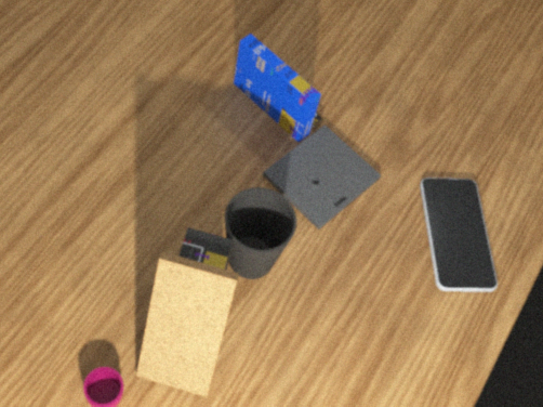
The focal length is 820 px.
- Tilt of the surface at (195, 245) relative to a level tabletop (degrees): 0
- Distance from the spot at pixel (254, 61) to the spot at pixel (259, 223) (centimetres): 22.2
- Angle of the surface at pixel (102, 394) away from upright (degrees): 90
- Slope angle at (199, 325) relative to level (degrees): 62
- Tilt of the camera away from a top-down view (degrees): 29
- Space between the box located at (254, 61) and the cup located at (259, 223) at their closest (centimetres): 14.6
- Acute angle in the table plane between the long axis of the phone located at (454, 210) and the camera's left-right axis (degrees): 87
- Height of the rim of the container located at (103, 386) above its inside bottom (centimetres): 2.7
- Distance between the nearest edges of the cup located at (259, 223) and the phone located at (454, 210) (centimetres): 20.0
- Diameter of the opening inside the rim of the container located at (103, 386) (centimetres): 3.8
